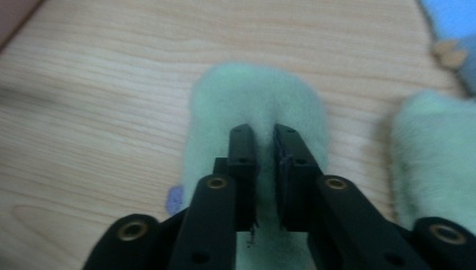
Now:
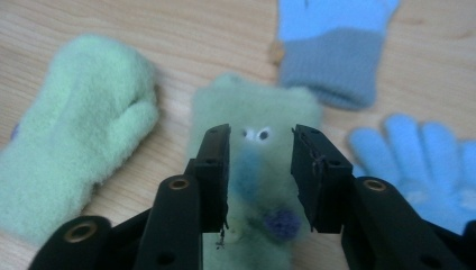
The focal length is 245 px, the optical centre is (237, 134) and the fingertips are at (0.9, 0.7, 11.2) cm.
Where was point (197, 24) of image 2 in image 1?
[324, 31]
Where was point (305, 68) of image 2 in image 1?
out of view
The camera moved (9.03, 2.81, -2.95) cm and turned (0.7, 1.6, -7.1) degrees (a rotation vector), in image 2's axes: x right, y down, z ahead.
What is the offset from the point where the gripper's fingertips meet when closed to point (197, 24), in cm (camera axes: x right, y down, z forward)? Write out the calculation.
In image 1: (324, 31)
Lens distortion: small
Without the rotation = (324, 31) rotated by (-0.7, -1.6, 7.1) degrees = (328, 46)
Disparity in x = 328 - 197 = 131 px
Pixels from centre = 328 - 237 = 91 px
Depth = (focal length * move right - pixels from centre * move ahead) / disparity = (245 * 9.03 - 91 * (-2.95)) / 131 = (2212.35 - (-268.45)) / 131 = 2480.8 / 131 = 18.9 cm
Right of the camera = (x - centre x) * depth / focal length = (197 - 237) * 18.9 / 245 = -3.1 cm
Down from the camera = (y - centre y) * depth / focal length = (24 - 134) * 18.9 / 245 = -8.5 cm
Offset = (right, down, depth) - fingertips = (-3.1, -8.5, 18.9) - (0.9, 0.7, 11.2) = (-4.0, -9.2, 7.7) cm
Is that point where the fingertips would close? no
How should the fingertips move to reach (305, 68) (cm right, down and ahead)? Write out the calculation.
In image 1: out of view, so can't triangulate
Depth by eye ~ 14.7 cm
Right of the camera = (x - centre x) * depth / focal length = (305 - 237) * 14.7 / 245 = 4.1 cm
Down from the camera = (y - centre y) * depth / focal length = (68 - 134) * 14.7 / 245 = -4.0 cm
Offset = (right, down, depth) - fingertips = (4.1, -4.0, 14.7) - (0.9, 0.7, 11.2) = (3.2, -4.7, 3.5) cm
Is that point where the fingertips would close? no
